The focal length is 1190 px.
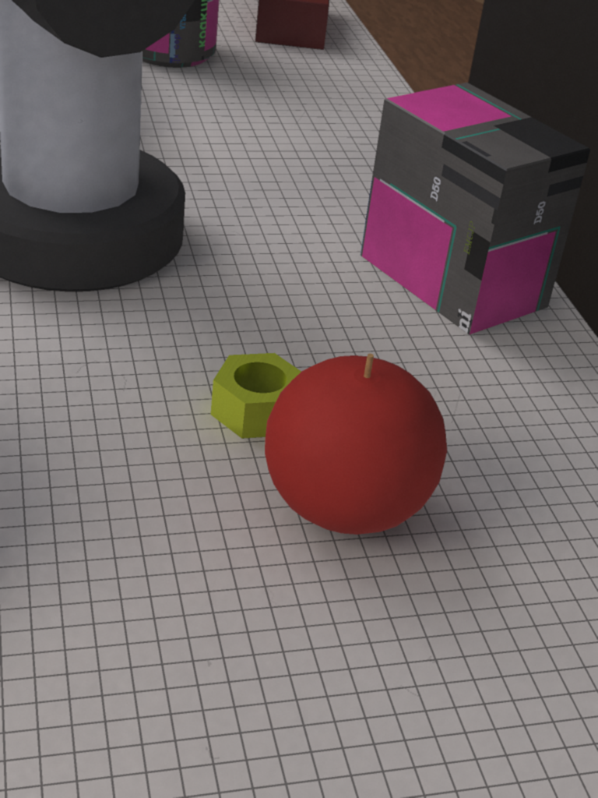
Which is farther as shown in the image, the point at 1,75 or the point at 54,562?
the point at 1,75

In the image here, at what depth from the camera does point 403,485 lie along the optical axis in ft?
1.525

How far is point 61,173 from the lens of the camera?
61.4 centimetres

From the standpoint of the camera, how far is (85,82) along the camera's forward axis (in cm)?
58.8

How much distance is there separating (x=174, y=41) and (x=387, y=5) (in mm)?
2858

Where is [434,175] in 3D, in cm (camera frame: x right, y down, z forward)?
(7.1, -11.7, 62.4)

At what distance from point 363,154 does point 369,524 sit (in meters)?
0.400

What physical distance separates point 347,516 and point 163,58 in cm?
53.1

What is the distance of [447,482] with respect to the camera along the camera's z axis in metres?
0.536

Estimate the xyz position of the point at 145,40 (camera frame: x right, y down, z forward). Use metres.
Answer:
(-0.074, -0.174, 0.576)

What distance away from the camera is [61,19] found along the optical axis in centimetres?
54.3

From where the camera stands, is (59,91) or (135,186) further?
(135,186)

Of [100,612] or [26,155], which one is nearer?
[100,612]

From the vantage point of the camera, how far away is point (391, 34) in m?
3.363

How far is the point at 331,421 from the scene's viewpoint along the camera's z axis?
1.511 ft

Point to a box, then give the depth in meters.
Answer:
[471,204], 0.607 meters

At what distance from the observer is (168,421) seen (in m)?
0.550

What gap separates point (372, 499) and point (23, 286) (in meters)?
0.262
